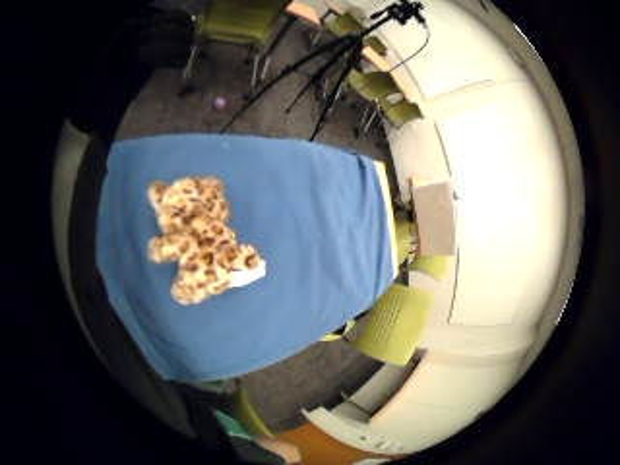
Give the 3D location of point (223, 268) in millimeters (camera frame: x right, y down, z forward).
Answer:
(-91, 45, 128)

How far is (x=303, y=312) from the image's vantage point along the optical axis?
285 millimetres

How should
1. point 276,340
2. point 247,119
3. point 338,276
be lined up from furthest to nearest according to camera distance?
point 247,119 → point 338,276 → point 276,340

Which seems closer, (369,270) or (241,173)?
(241,173)

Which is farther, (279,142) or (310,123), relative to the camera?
(310,123)

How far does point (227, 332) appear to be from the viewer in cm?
19.4

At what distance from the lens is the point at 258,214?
248mm

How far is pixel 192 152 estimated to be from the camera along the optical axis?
0.601 ft

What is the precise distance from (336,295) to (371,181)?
36.5 cm

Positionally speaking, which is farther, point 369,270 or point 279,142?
point 369,270

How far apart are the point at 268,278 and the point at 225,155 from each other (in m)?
0.232

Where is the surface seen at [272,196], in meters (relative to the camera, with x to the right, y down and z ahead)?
(-0.079, -0.051, 0.264)

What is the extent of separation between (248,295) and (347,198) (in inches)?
12.72

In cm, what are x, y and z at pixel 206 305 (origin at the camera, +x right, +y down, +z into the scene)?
(-17.7, 13.3, 18.3)

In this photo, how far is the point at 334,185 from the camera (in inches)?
14.09

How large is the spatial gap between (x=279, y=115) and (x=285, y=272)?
1453 millimetres

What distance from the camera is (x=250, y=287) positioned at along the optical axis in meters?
0.230

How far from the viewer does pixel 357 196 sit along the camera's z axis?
41.1 centimetres

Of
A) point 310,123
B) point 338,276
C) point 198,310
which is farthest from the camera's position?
point 310,123

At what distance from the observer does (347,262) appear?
1.210 feet

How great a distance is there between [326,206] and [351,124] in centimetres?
204.7

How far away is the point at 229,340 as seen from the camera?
193 mm

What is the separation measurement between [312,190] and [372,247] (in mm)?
270
